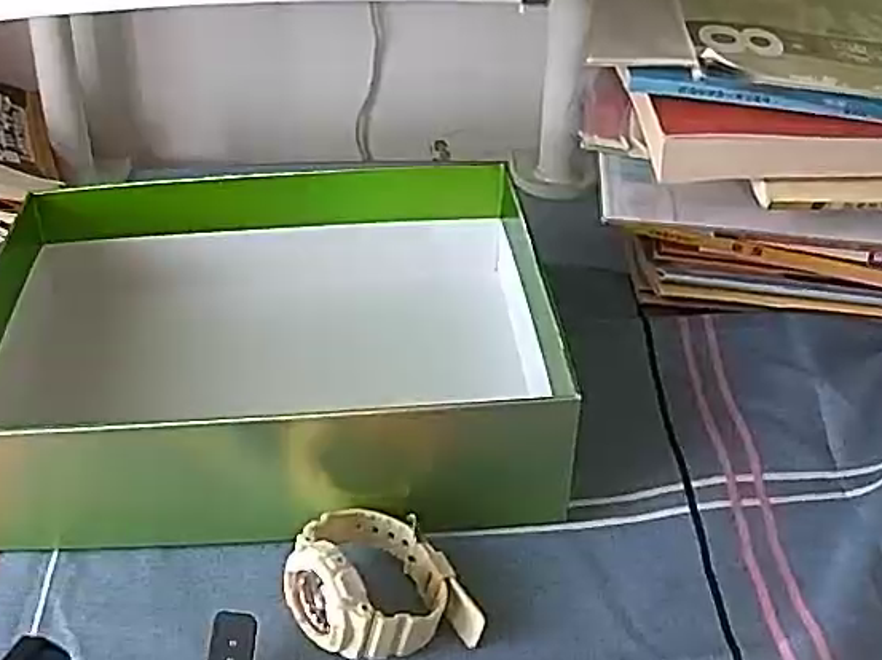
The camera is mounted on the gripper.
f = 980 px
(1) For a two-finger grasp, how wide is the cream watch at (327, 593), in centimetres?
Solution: Approx. 6.7 cm
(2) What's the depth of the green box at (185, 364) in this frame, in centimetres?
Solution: Approx. 50.2 cm
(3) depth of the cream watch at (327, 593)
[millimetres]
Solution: Approx. 350 mm
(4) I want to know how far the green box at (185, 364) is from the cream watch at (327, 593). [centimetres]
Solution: Approx. 20.2 cm
